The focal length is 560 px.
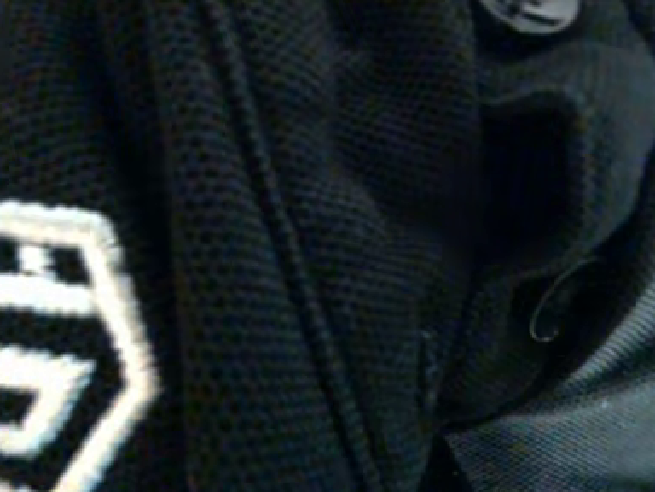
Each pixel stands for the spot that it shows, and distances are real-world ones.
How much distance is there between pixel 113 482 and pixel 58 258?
2.5 centimetres

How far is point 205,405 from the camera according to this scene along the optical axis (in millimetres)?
59

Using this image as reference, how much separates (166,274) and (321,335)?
1.9cm

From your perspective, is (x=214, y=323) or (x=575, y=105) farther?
(x=575, y=105)

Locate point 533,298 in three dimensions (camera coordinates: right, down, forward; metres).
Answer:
(0.037, 0.009, 0.100)

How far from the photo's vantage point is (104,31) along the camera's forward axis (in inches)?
2.58

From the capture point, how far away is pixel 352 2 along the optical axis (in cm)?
7.9

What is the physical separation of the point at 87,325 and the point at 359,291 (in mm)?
31

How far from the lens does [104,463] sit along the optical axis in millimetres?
61

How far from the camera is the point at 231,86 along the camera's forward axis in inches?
2.49

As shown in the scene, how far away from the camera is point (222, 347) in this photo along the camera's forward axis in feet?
0.199

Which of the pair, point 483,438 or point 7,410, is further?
point 483,438

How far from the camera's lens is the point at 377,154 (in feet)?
0.255

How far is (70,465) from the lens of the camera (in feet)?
0.202

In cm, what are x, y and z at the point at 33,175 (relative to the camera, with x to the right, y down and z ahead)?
(-3.2, -0.8, 6.1)

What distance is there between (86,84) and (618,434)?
0.121 m

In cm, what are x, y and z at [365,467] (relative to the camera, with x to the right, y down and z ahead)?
(0.5, 2.6, 6.5)

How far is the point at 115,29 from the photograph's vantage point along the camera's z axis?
0.065m

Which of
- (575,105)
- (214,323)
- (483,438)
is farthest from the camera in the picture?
(483,438)

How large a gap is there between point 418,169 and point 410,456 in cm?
3.9

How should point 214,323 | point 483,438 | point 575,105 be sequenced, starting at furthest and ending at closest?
point 483,438
point 575,105
point 214,323

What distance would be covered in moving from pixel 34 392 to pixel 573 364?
91 millimetres

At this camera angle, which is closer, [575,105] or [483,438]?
[575,105]
